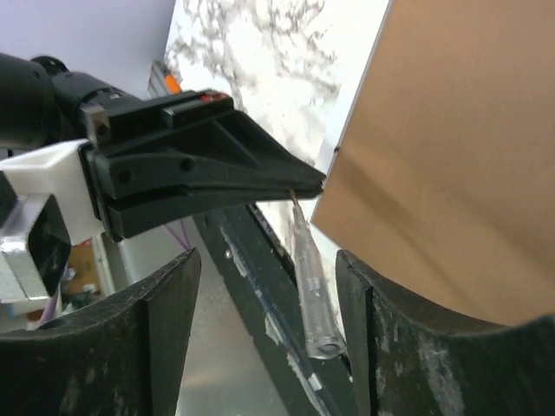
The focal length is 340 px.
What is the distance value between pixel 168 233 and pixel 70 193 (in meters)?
0.523

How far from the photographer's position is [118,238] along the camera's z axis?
0.198m

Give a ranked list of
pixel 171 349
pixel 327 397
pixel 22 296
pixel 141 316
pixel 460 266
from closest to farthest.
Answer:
pixel 141 316 < pixel 171 349 < pixel 22 296 < pixel 460 266 < pixel 327 397

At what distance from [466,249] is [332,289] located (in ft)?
0.480

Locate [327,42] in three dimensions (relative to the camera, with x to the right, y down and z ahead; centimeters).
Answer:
(4.5, -16.0, 32.1)

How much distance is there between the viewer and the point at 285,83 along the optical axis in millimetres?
373

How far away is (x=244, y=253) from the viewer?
0.455m

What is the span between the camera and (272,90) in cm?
39.2

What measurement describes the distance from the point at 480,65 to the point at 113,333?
0.751 ft

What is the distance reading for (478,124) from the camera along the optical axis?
0.661 ft

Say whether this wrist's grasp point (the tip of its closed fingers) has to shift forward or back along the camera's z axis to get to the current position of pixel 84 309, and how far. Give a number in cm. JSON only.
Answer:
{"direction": "back", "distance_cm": 6.5}

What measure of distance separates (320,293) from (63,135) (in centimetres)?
20.6

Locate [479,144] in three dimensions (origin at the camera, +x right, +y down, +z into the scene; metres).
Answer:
(0.119, -0.040, 0.201)

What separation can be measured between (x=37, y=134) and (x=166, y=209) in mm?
100

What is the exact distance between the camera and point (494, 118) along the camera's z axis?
0.194 metres

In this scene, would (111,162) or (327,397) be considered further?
(327,397)

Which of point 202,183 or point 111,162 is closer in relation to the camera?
point 111,162

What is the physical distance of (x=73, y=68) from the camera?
2.135 feet

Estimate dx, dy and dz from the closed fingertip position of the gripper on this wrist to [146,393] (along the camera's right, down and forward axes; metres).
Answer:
(-0.029, 0.028, -0.062)

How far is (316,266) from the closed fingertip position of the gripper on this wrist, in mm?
22

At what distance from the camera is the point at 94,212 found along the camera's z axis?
197mm

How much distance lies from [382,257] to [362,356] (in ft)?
0.571

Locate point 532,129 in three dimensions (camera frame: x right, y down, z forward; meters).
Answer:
(0.135, -0.044, 0.180)

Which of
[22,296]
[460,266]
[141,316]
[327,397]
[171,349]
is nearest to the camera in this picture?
[141,316]

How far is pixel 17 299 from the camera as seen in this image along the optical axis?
0.162m

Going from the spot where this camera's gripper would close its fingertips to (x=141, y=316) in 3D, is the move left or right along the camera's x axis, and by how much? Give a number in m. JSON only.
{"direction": "left", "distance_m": 0.029}
